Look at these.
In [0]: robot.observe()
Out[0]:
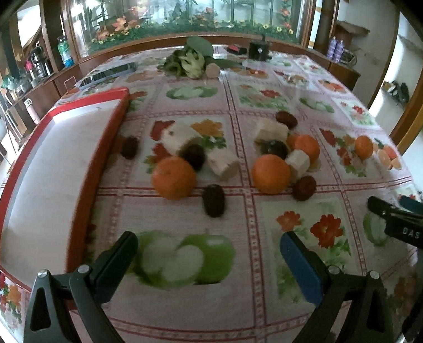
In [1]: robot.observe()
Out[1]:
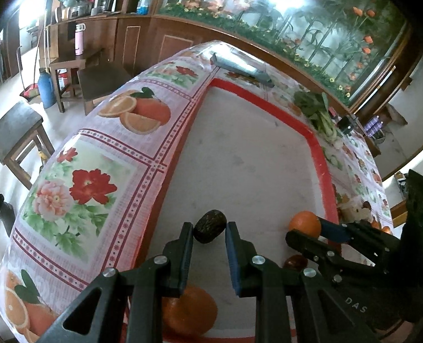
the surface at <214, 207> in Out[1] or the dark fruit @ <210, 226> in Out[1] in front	the dark fruit @ <210, 226> in Out[1]
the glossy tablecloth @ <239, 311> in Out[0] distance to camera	92 millimetres
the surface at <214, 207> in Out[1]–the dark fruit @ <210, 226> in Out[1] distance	35 millimetres
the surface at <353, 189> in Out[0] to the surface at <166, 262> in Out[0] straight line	223 millimetres
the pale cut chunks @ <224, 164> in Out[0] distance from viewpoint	144 millimetres
